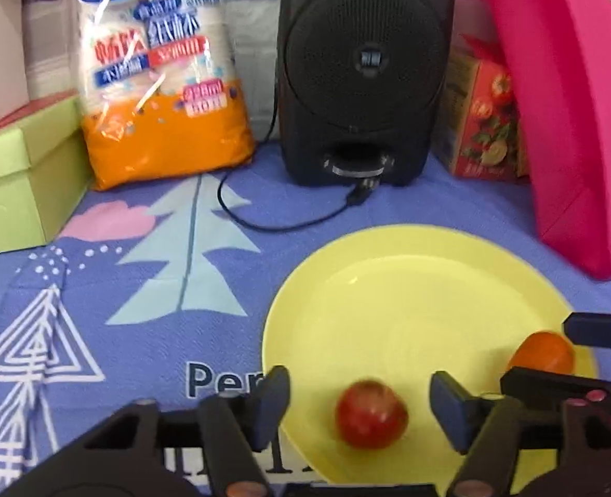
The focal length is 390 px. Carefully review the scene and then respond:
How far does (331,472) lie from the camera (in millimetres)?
140

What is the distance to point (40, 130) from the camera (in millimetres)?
226

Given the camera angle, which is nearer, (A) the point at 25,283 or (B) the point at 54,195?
(A) the point at 25,283

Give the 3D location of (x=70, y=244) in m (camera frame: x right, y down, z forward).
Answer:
(-0.177, -0.007, 0.253)

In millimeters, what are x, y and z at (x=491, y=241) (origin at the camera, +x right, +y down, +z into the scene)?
(138, -7, 266)

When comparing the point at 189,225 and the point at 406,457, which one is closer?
the point at 406,457

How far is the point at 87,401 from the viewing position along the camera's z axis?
16.5 cm

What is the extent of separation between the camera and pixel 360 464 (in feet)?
0.491

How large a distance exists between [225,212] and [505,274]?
0.663 feet

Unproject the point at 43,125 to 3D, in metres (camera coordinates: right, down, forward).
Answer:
(-0.197, -0.095, 0.229)

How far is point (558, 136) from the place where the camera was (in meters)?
0.232

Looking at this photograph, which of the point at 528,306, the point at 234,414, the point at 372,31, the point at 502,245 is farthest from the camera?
the point at 502,245

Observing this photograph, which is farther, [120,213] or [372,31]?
[120,213]

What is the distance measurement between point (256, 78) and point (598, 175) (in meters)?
0.321

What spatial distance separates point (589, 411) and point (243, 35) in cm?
39.3

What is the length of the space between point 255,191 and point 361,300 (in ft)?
0.441

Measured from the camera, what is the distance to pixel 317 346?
0.198 meters

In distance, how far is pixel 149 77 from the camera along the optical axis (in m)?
0.270

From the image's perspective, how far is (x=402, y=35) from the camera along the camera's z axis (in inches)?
9.56

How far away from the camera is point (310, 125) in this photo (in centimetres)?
28.3

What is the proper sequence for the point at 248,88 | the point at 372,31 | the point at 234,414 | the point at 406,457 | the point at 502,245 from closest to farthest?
the point at 234,414 < the point at 406,457 < the point at 372,31 < the point at 502,245 < the point at 248,88

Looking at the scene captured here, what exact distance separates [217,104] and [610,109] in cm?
30.3

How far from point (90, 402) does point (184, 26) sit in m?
0.269
